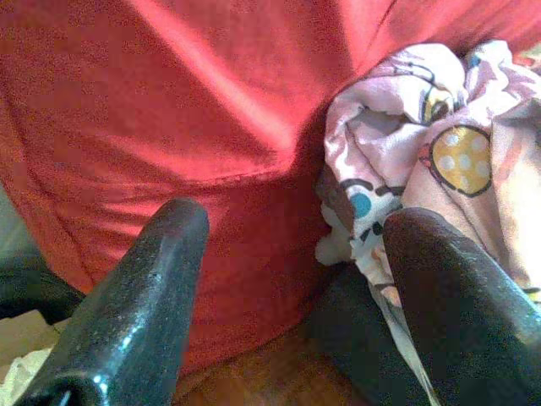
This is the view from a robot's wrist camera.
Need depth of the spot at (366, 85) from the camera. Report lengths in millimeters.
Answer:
360
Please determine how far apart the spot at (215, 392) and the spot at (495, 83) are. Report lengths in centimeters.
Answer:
62
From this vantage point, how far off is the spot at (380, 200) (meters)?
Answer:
0.34
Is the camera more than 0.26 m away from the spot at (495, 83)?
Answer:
Yes.
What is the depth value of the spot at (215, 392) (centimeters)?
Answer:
59
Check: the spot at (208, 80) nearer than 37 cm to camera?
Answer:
Yes.
